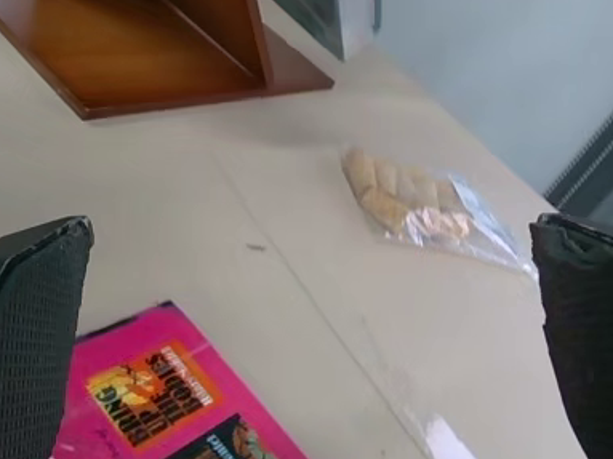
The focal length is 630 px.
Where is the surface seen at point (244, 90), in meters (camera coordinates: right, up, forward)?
(-0.047, 0.104, 0.465)

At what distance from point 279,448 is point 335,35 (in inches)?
9.42

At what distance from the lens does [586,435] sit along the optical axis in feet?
0.296

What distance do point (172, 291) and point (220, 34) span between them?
0.267 meters

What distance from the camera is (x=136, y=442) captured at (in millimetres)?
203

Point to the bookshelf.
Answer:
(133, 31)

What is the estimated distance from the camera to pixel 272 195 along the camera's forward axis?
1.287ft

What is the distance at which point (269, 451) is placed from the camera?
0.736ft

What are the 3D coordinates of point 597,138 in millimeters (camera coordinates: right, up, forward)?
(343, 109, 768)

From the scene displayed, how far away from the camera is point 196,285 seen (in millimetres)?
303

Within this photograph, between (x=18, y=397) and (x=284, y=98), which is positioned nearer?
(x=18, y=397)

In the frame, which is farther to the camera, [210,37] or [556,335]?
[210,37]

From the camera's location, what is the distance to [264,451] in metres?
0.223

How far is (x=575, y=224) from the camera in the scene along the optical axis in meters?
0.092

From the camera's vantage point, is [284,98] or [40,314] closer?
[40,314]

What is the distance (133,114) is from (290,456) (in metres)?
0.242

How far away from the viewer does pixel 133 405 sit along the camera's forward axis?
21.2 cm

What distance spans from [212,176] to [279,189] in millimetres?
47
